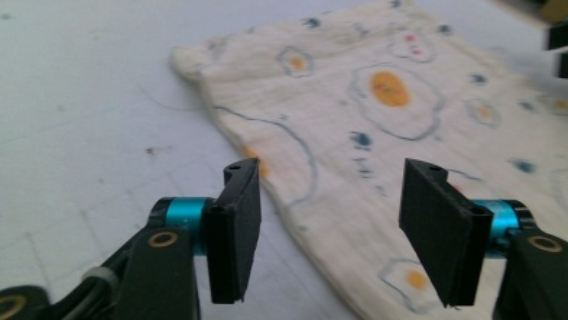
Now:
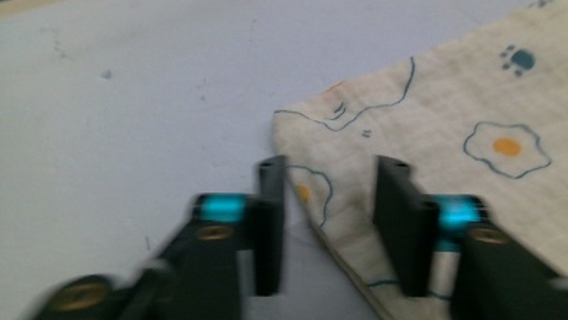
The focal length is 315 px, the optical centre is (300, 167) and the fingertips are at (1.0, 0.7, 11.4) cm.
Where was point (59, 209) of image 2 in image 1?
out of view
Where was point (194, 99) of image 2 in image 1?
[88, 41]
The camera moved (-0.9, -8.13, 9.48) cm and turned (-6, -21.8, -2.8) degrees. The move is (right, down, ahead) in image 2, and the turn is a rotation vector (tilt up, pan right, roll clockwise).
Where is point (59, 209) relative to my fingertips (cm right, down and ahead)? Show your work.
Same point in image 1: out of view, so can't triangulate
Depth ≈ 12.3 cm
Right of the camera = (x − centre x) × depth ÷ focal length = (59 − 300) × 12.3 ÷ 315 = -9.4 cm
Down from the camera = (y − centre y) × depth ÷ focal length = (209 − 167) × 12.3 ÷ 315 = 1.6 cm
Offset = (right, down, depth) − fingertips = (-9.4, 1.6, 12.3) − (1.0, 0.7, 11.4) = (-10.4, 0.9, 0.9) cm
Between the fingers? no
